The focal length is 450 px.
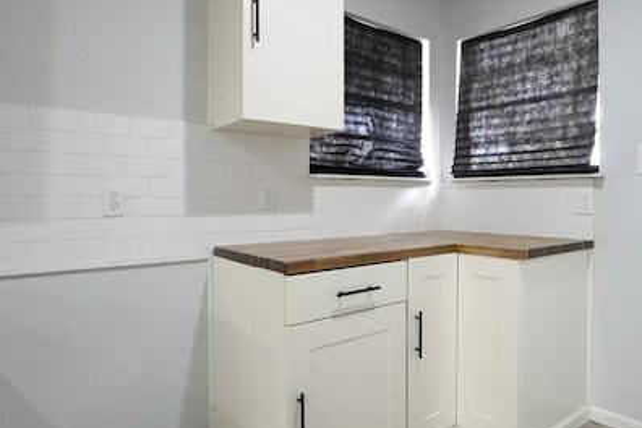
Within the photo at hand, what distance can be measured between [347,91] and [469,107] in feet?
2.52

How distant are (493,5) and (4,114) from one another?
2.33m

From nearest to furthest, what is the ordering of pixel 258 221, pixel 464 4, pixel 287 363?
pixel 287 363 → pixel 258 221 → pixel 464 4

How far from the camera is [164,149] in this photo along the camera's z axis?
188 centimetres

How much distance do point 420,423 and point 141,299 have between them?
1202 millimetres

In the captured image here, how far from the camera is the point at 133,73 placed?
1833 millimetres

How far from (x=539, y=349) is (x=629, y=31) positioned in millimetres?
1478

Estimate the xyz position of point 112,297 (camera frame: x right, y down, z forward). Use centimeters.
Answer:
(-75, 30, 181)

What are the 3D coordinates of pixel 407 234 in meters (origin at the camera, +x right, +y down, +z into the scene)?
(0.50, 0.11, 2.53)

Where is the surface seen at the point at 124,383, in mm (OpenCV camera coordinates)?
(-715, 628, 1841)

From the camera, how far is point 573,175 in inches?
80.6

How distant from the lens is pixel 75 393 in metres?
1.76

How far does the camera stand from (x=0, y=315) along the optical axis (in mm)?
1642

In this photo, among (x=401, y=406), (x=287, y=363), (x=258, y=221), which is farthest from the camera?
(x=258, y=221)

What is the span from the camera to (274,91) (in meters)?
1.77

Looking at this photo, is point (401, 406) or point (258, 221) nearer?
point (401, 406)

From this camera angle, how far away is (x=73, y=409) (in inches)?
69.2

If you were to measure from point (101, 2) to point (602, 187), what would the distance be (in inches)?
87.6

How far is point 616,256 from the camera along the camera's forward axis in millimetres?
1919

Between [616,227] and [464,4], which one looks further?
[464,4]

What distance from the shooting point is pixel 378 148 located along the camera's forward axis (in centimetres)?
252

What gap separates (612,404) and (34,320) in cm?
237
